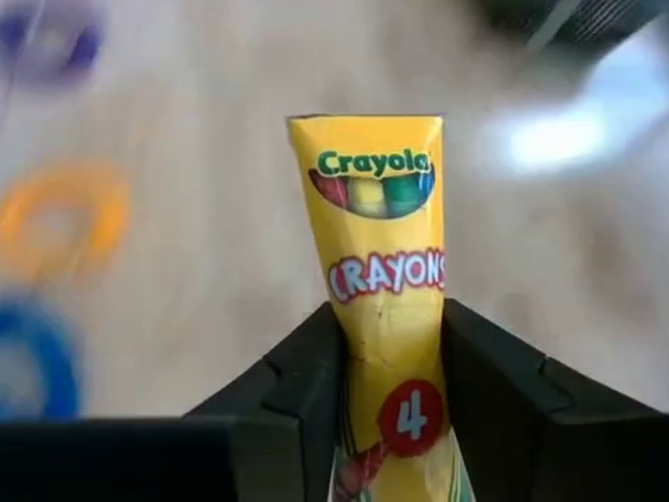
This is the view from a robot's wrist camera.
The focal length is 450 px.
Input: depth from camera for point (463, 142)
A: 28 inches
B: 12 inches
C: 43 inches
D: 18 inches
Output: B
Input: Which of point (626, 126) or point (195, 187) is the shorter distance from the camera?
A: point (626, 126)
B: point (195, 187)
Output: B
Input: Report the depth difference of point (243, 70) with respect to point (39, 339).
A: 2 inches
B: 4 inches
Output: B
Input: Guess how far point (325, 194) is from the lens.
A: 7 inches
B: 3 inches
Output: B
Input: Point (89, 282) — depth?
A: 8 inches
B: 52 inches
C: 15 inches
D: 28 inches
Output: A
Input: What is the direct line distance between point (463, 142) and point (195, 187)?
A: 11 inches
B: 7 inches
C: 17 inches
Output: B
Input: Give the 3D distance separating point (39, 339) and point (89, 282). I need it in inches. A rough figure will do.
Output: 1 inch.
